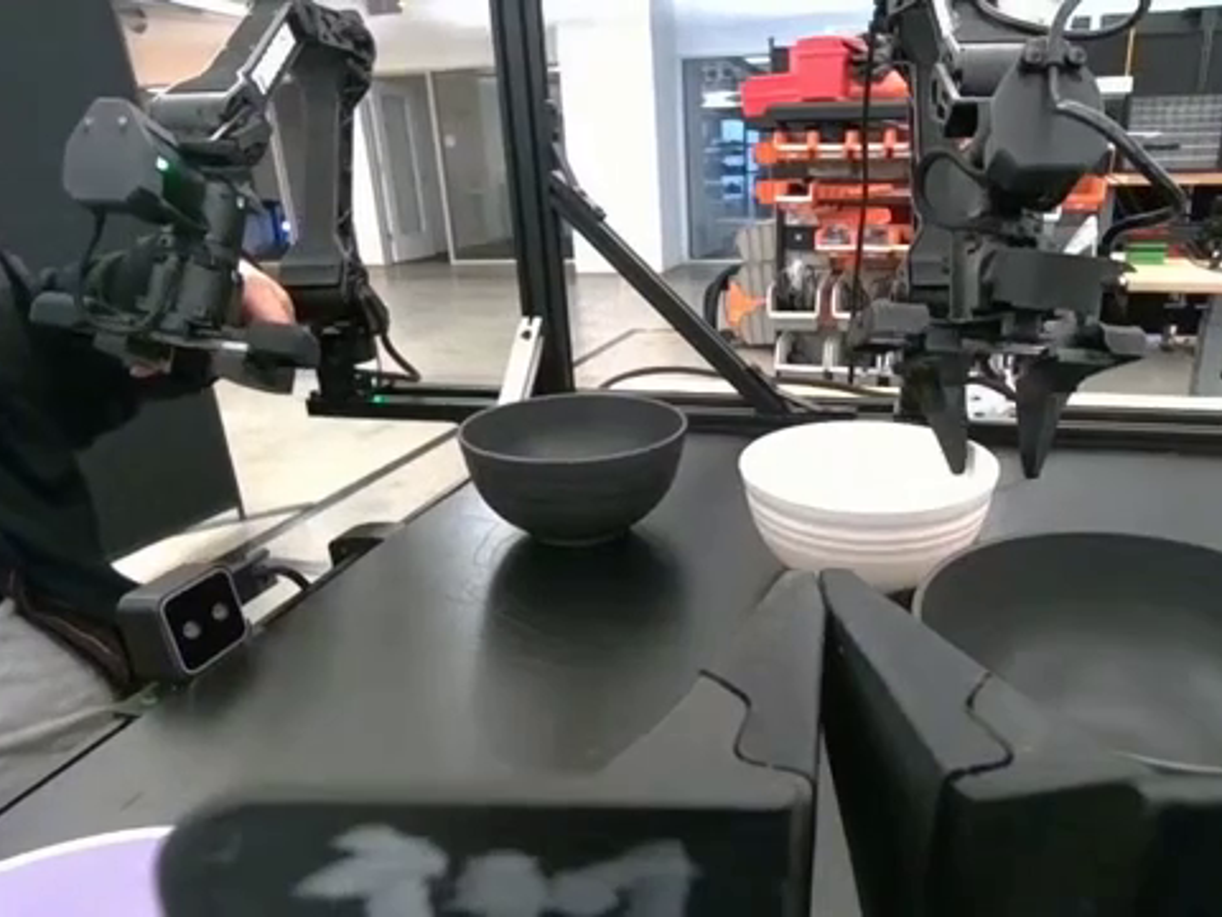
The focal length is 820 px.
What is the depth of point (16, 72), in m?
2.00
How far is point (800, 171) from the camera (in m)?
2.19
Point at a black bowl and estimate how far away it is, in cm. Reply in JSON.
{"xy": [581, 436], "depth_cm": 59.4}
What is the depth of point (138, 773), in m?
0.34
